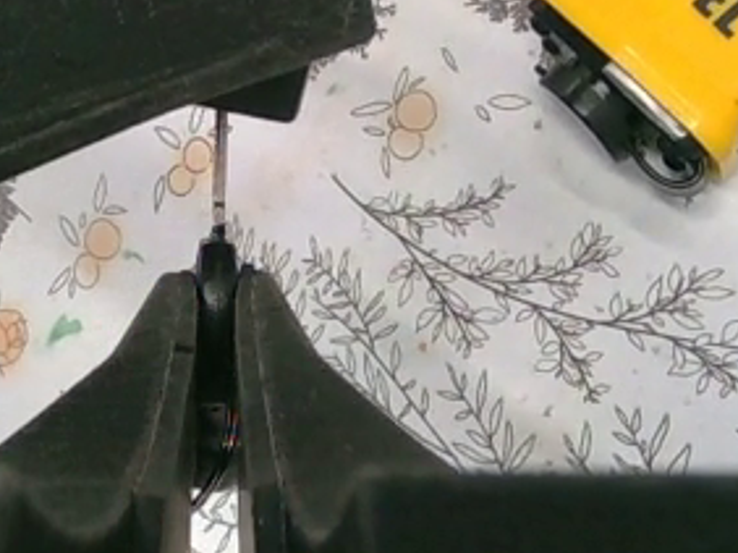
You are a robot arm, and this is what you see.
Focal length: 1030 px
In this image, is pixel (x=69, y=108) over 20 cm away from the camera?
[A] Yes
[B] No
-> B
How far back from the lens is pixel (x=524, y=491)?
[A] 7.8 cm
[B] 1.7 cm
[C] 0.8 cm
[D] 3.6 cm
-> D
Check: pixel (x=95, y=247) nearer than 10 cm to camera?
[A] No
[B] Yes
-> A
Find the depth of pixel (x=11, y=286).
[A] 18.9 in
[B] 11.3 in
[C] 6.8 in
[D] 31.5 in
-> B
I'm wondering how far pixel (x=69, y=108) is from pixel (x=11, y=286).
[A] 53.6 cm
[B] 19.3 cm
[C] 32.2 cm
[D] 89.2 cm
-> B
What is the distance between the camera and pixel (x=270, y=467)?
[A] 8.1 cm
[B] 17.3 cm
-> A
